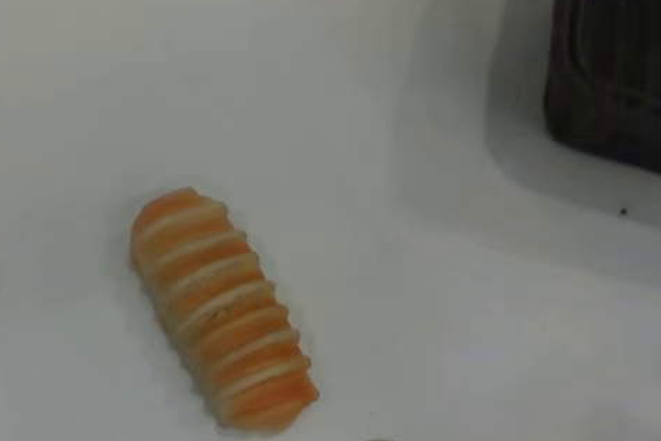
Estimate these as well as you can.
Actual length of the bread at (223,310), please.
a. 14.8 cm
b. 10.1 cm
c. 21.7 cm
a
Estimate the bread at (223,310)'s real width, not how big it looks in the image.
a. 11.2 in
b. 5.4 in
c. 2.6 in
c
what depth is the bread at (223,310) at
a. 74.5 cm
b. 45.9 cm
b
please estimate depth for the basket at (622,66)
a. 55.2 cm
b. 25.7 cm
a
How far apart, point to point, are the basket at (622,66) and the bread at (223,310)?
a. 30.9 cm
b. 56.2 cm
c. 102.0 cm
a
